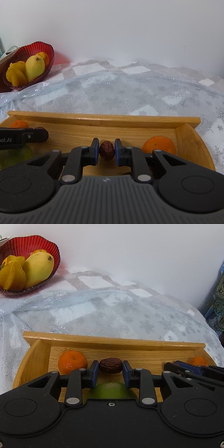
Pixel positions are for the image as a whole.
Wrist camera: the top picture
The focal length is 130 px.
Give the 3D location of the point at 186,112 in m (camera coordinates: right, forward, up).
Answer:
(0.145, 0.223, -0.002)

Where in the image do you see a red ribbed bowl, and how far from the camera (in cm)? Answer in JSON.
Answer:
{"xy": [38, 49], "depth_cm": 41.1}

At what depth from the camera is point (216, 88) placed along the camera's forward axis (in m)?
0.287

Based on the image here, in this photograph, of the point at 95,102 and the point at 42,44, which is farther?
the point at 42,44

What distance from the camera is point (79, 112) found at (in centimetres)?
24.8

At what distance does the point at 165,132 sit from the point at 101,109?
5.02 inches

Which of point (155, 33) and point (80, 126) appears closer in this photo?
point (80, 126)

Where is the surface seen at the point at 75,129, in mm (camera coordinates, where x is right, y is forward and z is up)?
(-59, 205, -29)

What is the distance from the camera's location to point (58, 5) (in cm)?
33.3

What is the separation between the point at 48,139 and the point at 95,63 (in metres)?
0.338

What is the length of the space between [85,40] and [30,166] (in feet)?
1.613

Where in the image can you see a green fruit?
(14, 155)

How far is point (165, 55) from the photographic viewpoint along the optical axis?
1.383 feet

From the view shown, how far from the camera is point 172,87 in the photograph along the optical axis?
287 mm

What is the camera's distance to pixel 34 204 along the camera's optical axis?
0.110 feet

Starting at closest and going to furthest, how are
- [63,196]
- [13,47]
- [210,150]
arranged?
[63,196] → [210,150] → [13,47]

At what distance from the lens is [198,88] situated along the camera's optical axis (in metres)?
0.284

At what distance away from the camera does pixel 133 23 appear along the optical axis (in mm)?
363

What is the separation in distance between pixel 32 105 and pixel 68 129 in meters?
0.152
